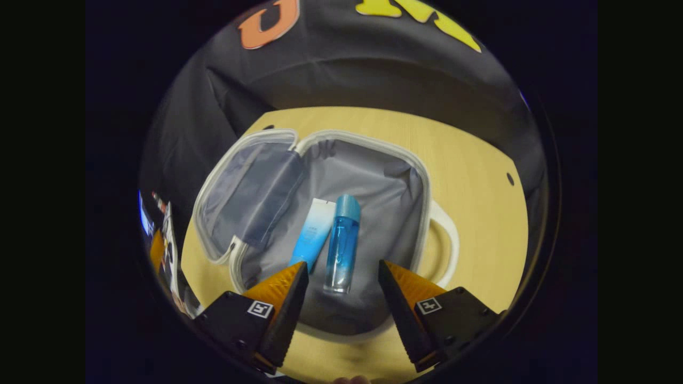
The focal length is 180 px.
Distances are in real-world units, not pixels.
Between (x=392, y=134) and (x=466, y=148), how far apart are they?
0.209m

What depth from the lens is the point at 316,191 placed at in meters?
0.305

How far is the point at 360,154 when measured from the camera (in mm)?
300

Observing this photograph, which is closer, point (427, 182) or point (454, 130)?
point (427, 182)

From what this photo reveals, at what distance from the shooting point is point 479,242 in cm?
22.4

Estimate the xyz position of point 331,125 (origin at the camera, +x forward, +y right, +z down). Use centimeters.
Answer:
(44.5, -3.1, -22.6)

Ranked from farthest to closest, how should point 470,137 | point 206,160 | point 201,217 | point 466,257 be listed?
1. point 206,160
2. point 470,137
3. point 201,217
4. point 466,257

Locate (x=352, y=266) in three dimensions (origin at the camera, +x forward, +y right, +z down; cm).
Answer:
(23.3, 1.5, 12.2)

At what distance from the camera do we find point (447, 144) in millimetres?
356

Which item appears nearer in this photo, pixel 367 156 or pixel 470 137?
pixel 367 156

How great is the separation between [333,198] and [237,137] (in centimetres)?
41.9

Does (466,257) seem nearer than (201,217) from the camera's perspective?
Yes

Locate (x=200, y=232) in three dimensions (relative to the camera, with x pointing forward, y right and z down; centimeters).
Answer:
(25.7, -30.4, 8.9)

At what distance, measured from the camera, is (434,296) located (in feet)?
0.236

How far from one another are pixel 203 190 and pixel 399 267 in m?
0.395

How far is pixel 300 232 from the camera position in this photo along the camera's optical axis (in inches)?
10.65

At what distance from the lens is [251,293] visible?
0.077m

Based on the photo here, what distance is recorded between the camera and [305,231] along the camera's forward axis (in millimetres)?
266

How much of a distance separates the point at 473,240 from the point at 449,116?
0.416 m

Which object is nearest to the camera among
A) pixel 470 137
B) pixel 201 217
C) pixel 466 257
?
pixel 466 257

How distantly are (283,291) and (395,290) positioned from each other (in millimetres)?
71

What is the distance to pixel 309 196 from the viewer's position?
0.304 meters

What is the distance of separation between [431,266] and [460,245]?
7.2cm
